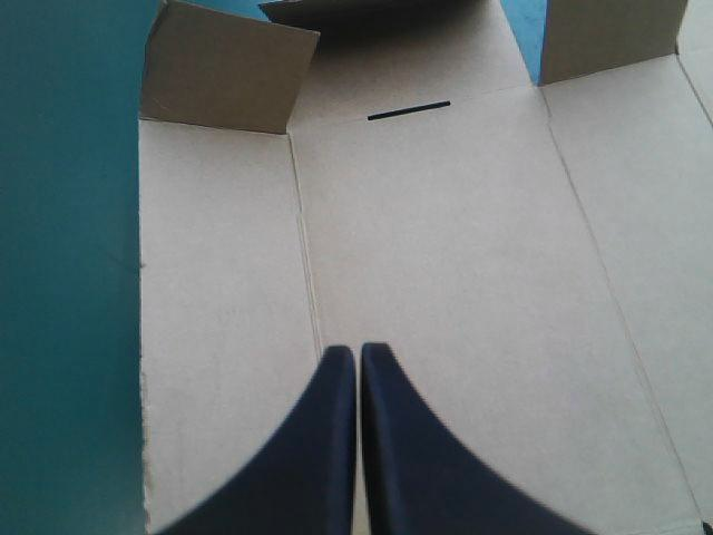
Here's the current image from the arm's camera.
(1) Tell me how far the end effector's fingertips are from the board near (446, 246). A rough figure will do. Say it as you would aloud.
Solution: Two hundred thirty-seven millimetres
